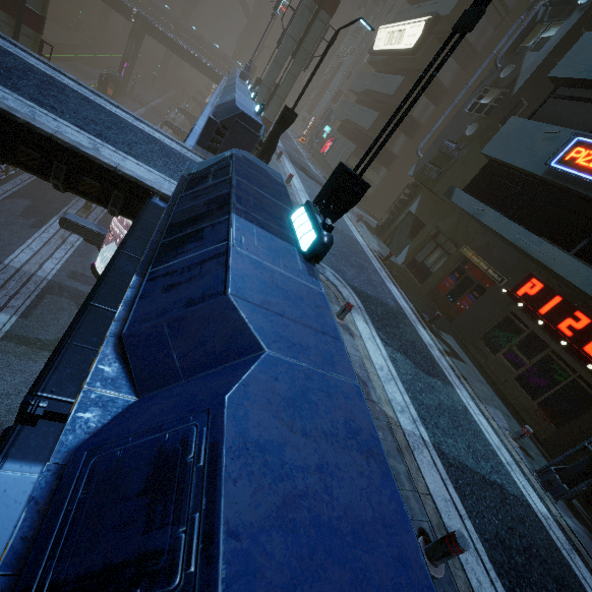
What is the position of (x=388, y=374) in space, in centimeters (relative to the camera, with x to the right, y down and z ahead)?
(218, 186, 761)

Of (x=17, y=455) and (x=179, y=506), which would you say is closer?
(x=179, y=506)

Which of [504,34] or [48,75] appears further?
[504,34]

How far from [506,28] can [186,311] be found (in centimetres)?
3409

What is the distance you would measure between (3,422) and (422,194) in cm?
2298

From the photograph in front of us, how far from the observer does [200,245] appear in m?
3.44

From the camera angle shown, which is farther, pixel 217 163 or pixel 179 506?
pixel 217 163

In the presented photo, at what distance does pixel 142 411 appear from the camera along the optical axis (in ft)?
6.73

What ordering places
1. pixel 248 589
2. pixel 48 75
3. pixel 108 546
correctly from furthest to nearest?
pixel 48 75
pixel 108 546
pixel 248 589

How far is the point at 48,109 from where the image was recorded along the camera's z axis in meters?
7.72

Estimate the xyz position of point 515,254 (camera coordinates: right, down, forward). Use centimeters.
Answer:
(892, -168, 1301)

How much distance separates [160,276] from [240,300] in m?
1.11

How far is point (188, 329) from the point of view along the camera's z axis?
2507 mm

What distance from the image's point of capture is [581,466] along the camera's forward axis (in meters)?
7.66

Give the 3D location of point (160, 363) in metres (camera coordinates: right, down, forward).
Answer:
(-1.01, 0.50, 2.45)

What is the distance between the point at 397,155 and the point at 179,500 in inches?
1266

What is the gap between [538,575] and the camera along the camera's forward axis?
210 inches

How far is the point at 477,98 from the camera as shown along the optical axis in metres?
16.6

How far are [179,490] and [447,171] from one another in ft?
59.7

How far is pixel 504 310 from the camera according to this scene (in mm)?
12685

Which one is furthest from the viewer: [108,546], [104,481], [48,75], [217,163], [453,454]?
[48,75]

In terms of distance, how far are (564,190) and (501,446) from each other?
25.2 ft

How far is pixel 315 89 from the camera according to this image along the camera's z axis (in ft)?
196
